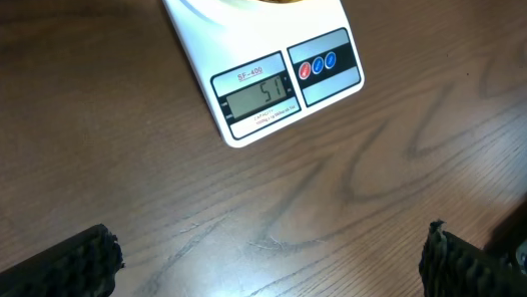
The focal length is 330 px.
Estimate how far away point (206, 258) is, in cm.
26.8
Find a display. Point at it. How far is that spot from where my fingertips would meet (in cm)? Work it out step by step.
Where the fingertips would meet: at (270, 249), depth: about 9.5 cm
Display: at (265, 92), depth: about 27.4 cm
Ahead = object depth - fingertip depth = 27.4 - 9.5 = 17.9 cm
Right of the fingertips: about -0.6 cm
Down from the fingertips: about -6.8 cm
Straight-line distance = sqrt(ahead^2 + right^2 + down^2) = sqrt(17.9^2 + (-0.6)^2 + (-6.8)^2) = 19.2 cm
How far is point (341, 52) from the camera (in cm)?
30.4
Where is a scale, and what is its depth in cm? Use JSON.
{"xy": [274, 57], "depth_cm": 27.6}
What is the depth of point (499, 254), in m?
0.39
